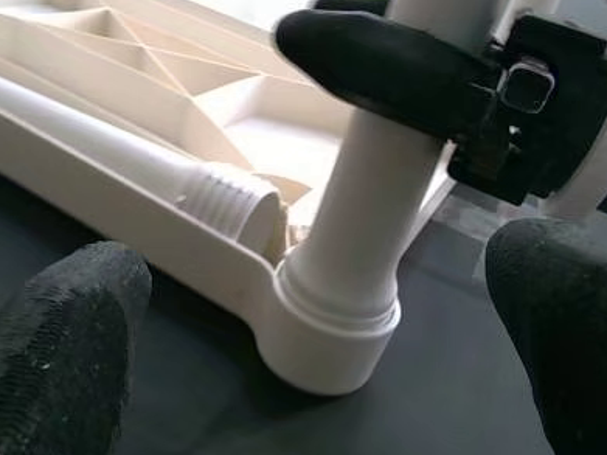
For this image, determine the depth of the surface at x=450, y=264.
38.4 centimetres
What's the distance from my viewpoint to the surface at x=332, y=207?
22.6 centimetres
what depth is the surface at x=382, y=328 at
24.8 centimetres
Compute the depth of the surface at x=356, y=255 in camera coordinates.
22.9 centimetres
What is the Euclidean distance between the surface at x=332, y=207 and the surface at x=356, y=255?
2.0 centimetres
